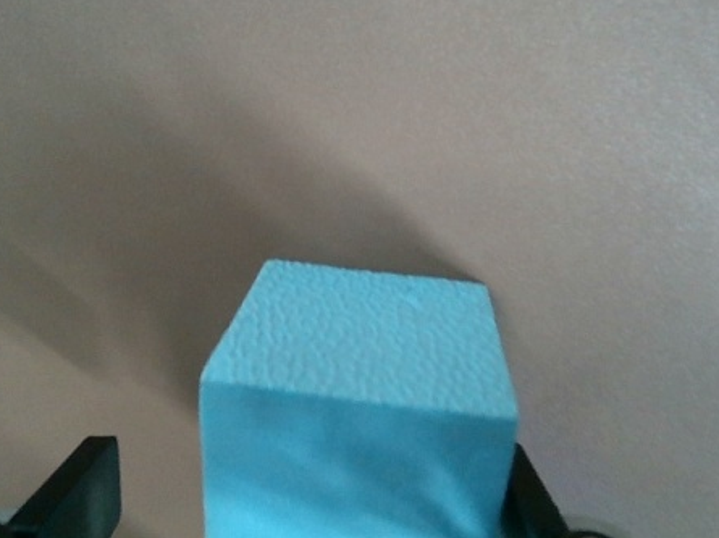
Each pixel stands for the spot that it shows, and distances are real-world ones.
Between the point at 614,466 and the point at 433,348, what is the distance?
8.7 centimetres

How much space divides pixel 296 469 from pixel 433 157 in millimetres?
78

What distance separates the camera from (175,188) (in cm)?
16.1

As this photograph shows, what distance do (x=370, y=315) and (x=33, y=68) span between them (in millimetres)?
104

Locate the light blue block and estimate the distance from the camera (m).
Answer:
[356,441], 0.117 m

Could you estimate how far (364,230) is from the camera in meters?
0.16

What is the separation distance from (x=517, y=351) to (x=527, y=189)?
0.04 meters

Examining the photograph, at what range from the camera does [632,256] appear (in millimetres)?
157

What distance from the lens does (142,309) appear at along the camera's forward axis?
0.18 metres

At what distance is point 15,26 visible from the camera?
14.8 centimetres

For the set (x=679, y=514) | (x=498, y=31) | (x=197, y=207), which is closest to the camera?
(x=498, y=31)

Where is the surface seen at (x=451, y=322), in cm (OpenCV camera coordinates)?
(2.1, 1.2, 14.3)

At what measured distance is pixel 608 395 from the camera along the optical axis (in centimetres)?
17.4

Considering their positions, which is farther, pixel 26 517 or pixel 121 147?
pixel 121 147

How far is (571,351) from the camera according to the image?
0.17m

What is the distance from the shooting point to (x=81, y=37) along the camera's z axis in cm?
14.7

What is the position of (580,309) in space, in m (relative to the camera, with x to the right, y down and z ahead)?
(0.057, 0.010, 0.164)

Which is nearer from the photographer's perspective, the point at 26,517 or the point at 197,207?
the point at 26,517
